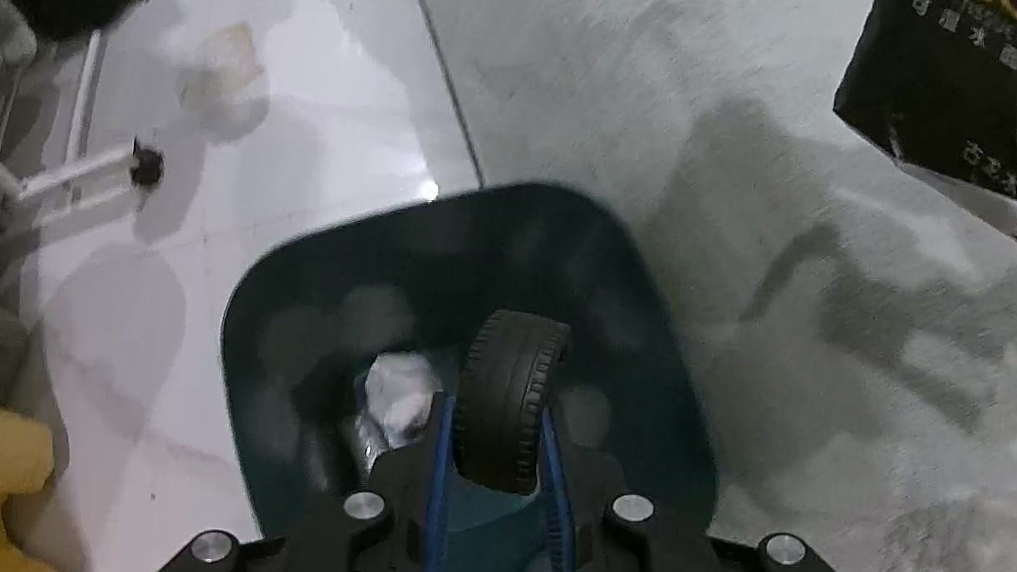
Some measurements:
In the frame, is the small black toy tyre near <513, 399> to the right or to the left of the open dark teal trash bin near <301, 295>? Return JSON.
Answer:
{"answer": "right"}
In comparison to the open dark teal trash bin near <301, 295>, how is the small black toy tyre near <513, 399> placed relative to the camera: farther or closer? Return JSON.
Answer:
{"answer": "closer"}
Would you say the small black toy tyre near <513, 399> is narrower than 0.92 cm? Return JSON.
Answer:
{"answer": false}
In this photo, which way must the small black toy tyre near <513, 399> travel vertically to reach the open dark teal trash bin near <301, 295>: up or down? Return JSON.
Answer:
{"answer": "up"}
